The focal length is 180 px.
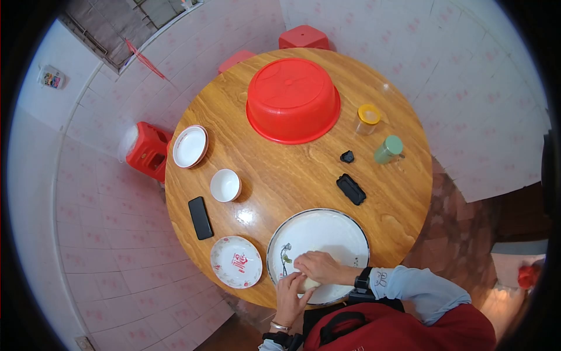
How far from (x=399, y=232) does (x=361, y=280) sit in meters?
0.317

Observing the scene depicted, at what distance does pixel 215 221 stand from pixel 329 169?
468mm

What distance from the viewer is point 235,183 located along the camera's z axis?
1.914ft

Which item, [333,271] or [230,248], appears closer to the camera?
[333,271]

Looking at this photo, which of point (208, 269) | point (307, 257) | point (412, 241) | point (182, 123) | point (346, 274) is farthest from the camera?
point (182, 123)

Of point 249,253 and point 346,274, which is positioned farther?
point 249,253

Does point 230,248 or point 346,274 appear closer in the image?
point 346,274

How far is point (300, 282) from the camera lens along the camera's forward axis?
40.7cm

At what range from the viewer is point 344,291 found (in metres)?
0.514

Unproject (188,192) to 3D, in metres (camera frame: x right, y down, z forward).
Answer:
(-0.400, 0.070, 0.690)

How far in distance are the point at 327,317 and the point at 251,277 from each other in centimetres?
29.9

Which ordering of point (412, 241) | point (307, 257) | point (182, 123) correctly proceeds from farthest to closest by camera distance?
point (182, 123)
point (412, 241)
point (307, 257)

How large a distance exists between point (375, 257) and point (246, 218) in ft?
1.594

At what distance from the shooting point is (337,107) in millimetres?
654

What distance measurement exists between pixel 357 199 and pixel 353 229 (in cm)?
9.9

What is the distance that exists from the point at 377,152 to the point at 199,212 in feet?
2.318

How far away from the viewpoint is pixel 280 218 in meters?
0.608

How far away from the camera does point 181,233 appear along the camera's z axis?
2.186 ft

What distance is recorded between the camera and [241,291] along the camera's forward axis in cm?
56.7

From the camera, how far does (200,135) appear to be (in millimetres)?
693

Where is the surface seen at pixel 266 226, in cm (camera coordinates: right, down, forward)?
(-5.5, 17.5, 60.9)

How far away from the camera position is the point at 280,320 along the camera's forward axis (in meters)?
0.351

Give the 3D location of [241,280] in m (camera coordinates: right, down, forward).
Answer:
(-0.152, 0.384, 0.569)
